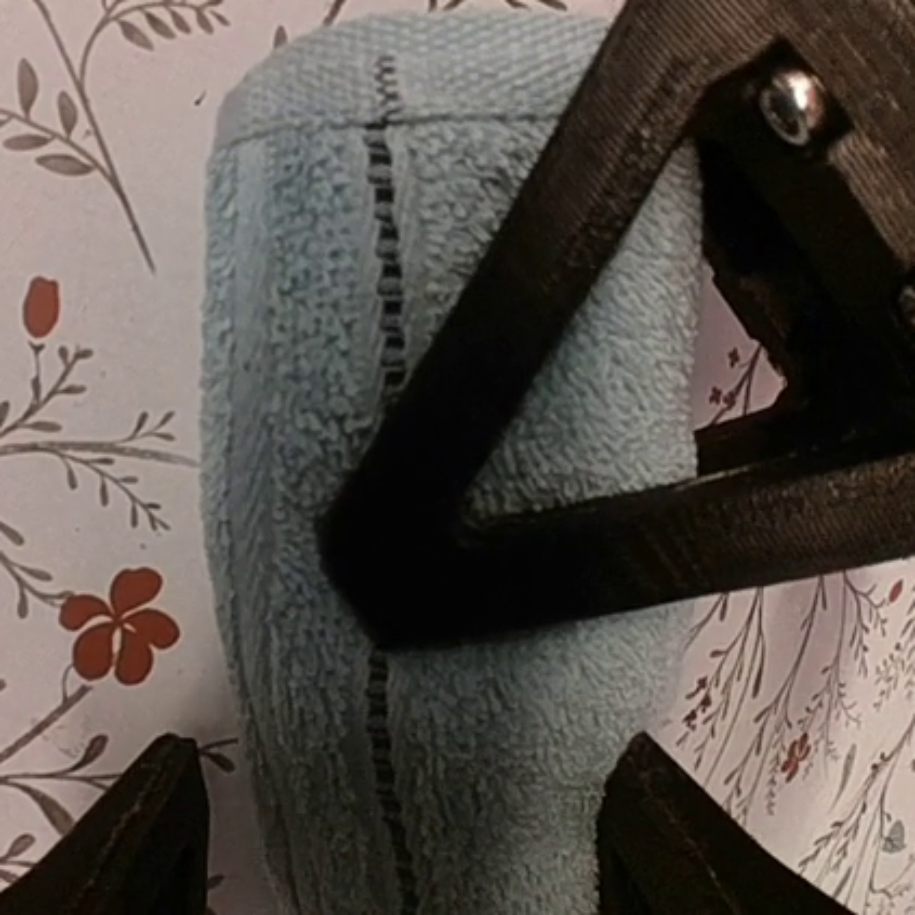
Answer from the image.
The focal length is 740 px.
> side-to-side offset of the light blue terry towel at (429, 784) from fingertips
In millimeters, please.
It's 4 millimeters to the right.
